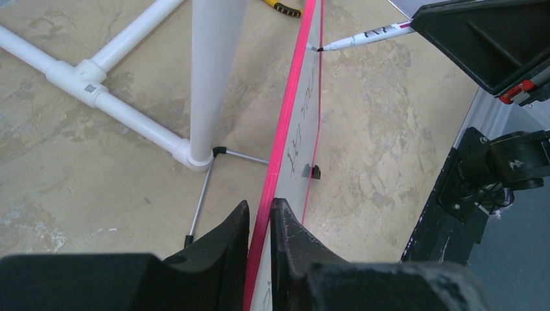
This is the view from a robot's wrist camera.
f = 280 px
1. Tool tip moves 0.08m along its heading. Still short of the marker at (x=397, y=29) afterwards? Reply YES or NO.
YES.
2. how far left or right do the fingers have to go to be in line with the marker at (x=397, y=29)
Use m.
Looks like 0.102m right.
